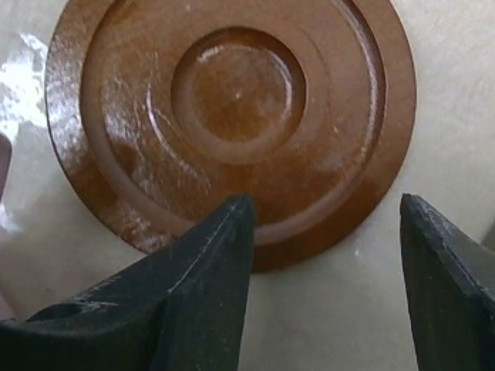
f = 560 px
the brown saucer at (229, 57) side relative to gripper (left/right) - left
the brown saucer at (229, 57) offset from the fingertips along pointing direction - 4.8cm
